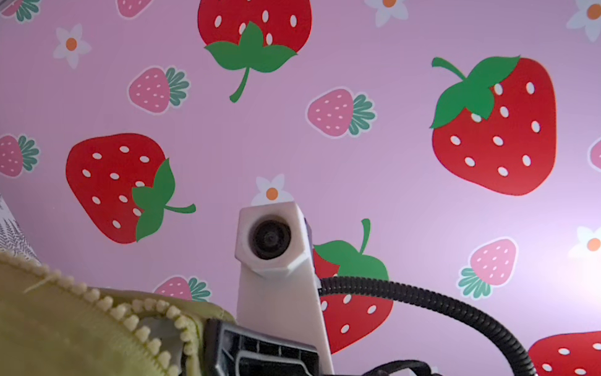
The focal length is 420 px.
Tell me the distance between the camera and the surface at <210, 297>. 67.0 cm
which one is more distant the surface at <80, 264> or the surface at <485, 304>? the surface at <485, 304>
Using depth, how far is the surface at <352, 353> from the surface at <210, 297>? 25.1 cm
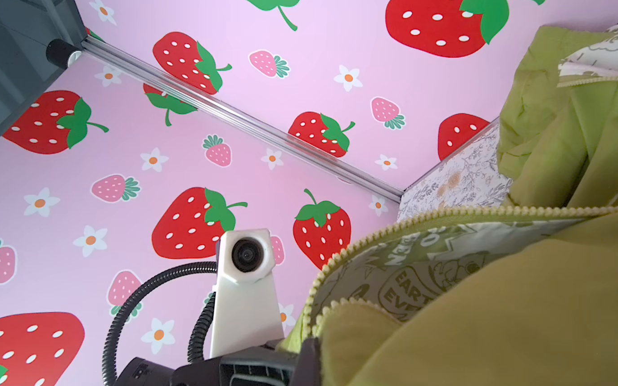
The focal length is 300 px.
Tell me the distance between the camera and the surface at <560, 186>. 27.0 cm
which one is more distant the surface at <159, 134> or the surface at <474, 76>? the surface at <159, 134>
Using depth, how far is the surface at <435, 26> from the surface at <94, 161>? 78.9 cm
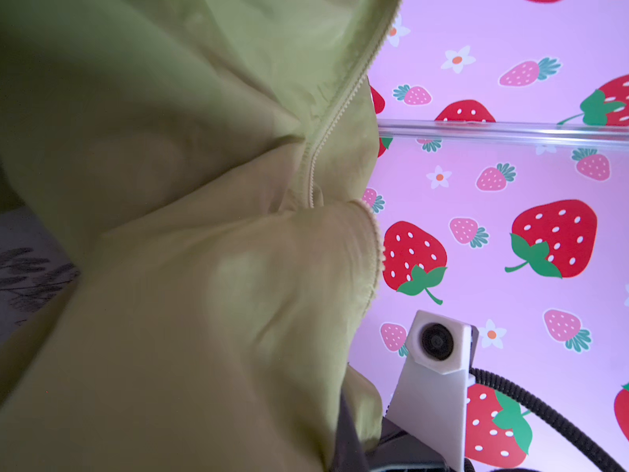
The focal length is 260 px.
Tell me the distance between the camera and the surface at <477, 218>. 66.9 cm
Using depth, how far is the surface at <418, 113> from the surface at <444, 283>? 42.7 cm
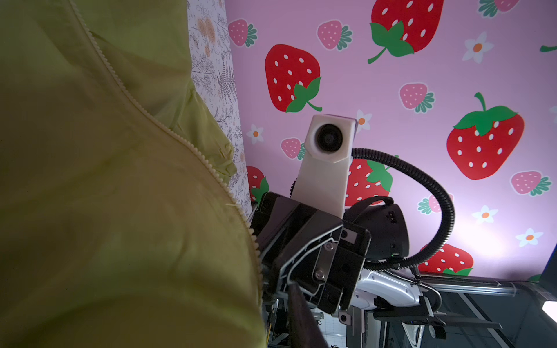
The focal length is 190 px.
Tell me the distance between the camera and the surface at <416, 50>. 51.9 cm
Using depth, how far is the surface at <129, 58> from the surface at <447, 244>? 92.6 cm
